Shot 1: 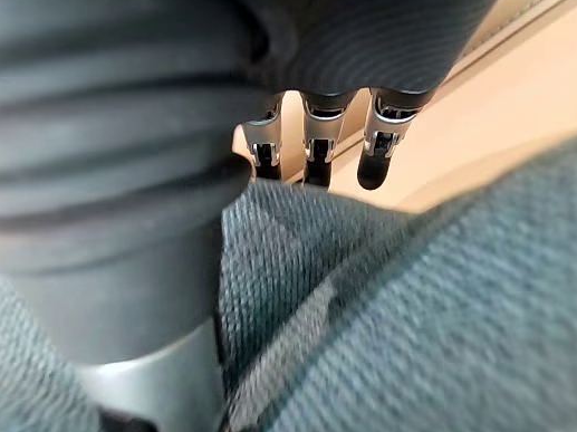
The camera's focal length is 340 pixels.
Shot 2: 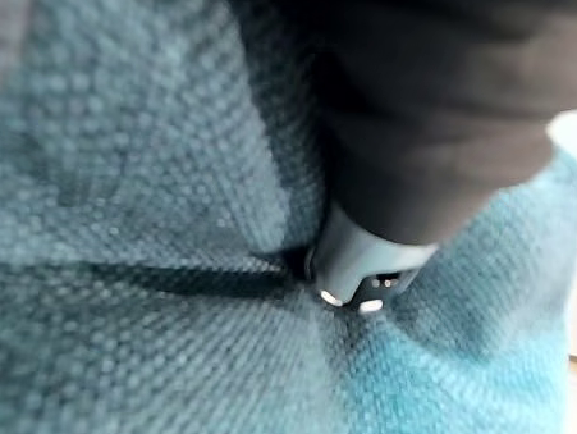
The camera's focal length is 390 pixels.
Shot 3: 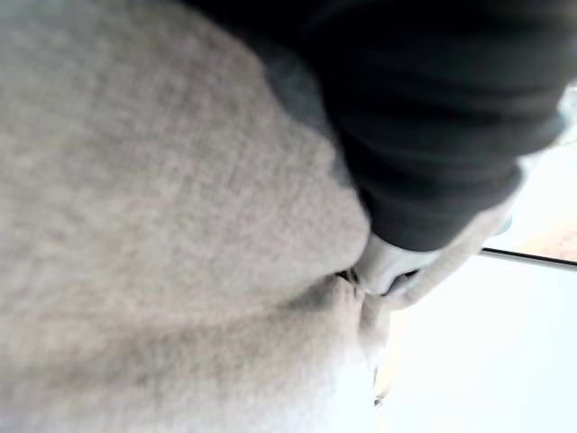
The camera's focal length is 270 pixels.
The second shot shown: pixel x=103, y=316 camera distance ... 6 centimeters.
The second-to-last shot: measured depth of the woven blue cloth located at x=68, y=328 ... 6 centimeters.
